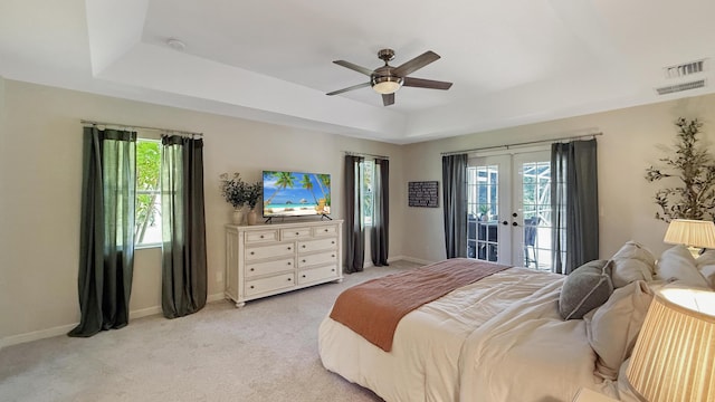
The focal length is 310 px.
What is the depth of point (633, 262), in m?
1.884
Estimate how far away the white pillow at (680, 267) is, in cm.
181.6
